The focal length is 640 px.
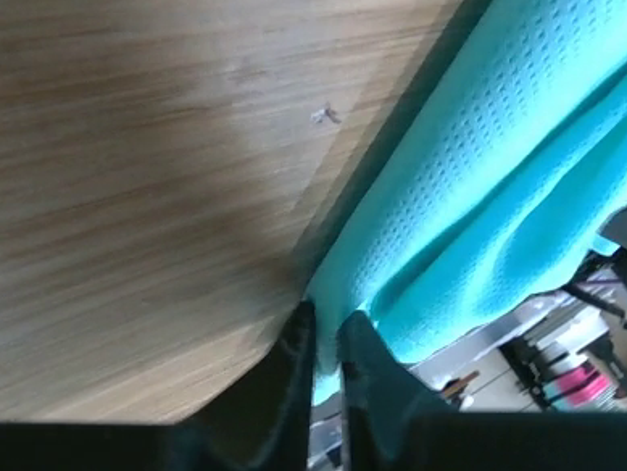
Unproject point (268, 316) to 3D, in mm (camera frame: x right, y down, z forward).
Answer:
(-10, 19, 150)

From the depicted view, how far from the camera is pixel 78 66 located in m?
0.053

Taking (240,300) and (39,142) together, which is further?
(240,300)

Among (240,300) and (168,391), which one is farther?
(168,391)

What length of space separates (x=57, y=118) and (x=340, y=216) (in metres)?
0.068

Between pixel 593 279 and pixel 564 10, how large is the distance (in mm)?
421

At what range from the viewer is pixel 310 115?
0.080 metres

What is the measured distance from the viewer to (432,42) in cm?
8.1

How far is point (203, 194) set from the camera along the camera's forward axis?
0.082m

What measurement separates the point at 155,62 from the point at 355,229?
67 mm

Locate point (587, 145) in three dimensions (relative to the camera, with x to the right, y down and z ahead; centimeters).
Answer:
(5.5, -1.8, 12.4)

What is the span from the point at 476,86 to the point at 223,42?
4.6cm

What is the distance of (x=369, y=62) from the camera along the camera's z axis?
7.7cm

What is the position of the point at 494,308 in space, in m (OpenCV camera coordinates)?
(0.048, 0.019, 0.166)

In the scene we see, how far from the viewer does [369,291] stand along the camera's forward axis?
0.134 m

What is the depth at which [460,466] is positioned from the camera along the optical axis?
0.106 ft

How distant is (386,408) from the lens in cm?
8.4

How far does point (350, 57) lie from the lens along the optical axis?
0.074 meters

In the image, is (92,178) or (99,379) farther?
(99,379)

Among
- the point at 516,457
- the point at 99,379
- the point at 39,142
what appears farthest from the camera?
the point at 99,379

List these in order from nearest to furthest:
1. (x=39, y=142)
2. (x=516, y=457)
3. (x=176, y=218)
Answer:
(x=516, y=457)
(x=39, y=142)
(x=176, y=218)

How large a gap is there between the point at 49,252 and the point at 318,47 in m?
0.038

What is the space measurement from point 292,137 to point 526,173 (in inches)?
2.43
